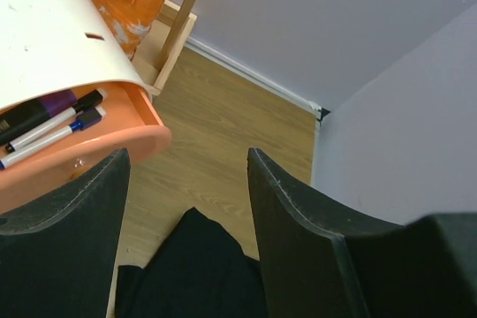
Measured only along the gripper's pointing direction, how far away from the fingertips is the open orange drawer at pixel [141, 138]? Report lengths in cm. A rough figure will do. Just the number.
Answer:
10
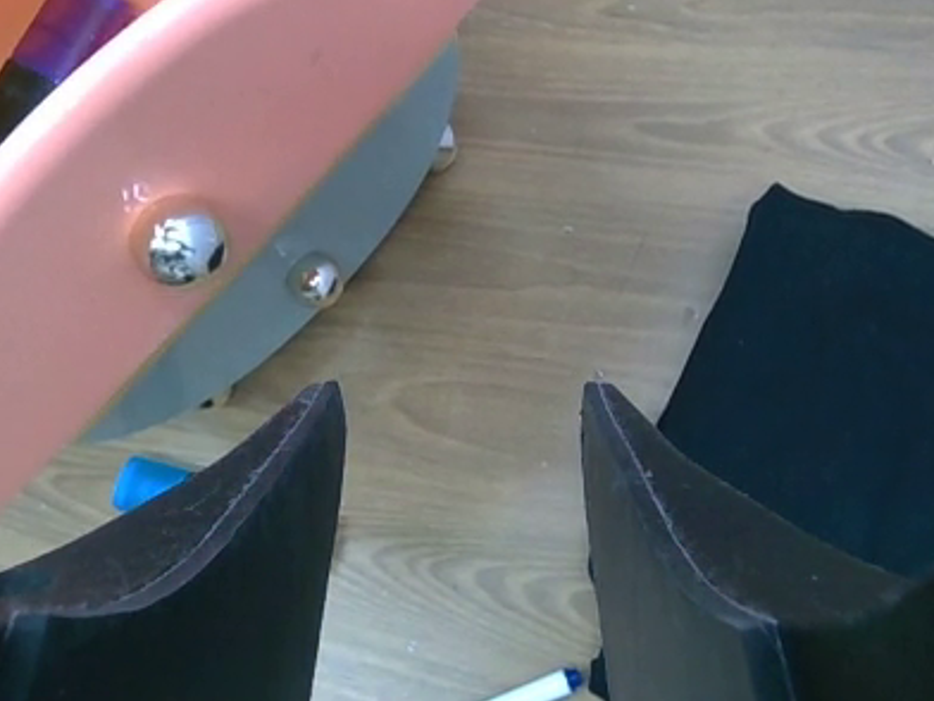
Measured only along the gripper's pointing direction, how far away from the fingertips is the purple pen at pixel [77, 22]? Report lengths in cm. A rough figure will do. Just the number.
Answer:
15
